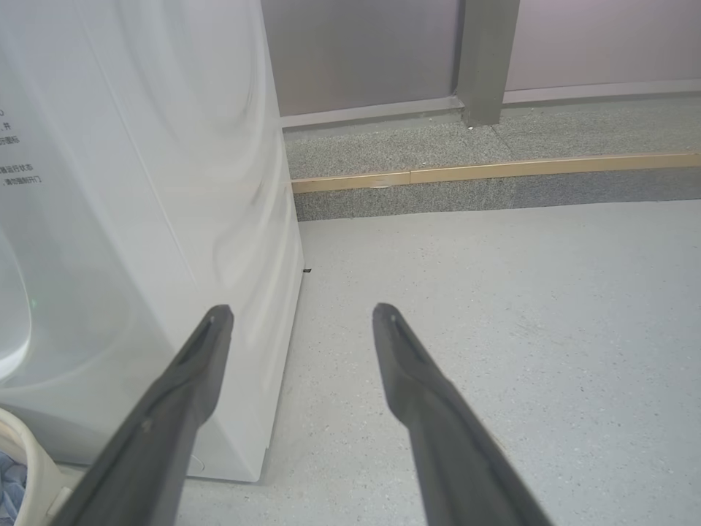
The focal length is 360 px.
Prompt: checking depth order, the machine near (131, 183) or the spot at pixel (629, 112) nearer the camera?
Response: the machine near (131, 183)

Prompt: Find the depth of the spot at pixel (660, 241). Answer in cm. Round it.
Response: about 78 cm

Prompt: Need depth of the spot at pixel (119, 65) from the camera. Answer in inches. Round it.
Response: about 7 in

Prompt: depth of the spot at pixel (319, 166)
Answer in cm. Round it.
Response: about 87 cm

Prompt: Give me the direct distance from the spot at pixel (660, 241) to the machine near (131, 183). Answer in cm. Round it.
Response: about 94 cm

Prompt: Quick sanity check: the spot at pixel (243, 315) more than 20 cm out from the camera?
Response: yep

